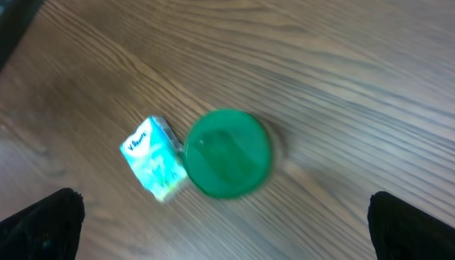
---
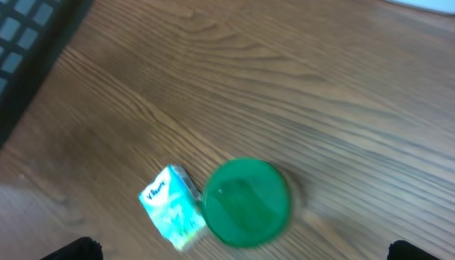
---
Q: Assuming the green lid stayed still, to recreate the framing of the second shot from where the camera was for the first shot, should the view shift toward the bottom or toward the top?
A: toward the top
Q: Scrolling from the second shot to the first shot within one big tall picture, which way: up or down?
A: down
